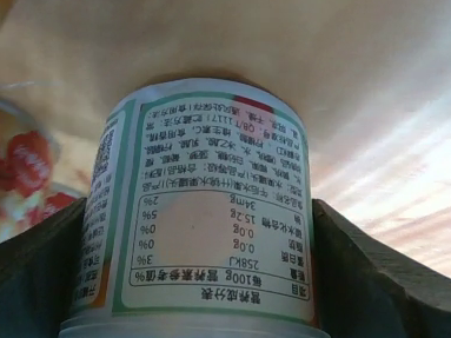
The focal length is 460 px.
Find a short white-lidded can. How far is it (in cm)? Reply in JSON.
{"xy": [194, 292], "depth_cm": 9.5}
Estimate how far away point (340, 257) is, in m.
0.101
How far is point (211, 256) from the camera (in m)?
0.099
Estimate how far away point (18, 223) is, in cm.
16.7
